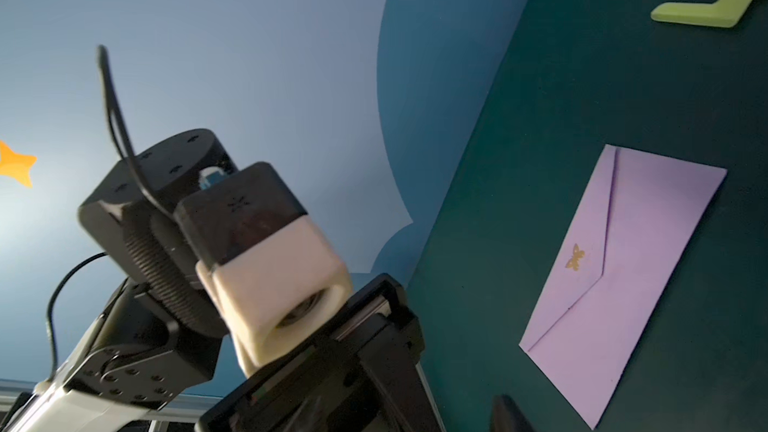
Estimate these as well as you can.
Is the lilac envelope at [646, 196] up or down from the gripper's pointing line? Down.
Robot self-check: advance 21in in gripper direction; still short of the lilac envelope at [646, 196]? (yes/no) No.
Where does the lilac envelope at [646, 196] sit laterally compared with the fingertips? Right 212mm.
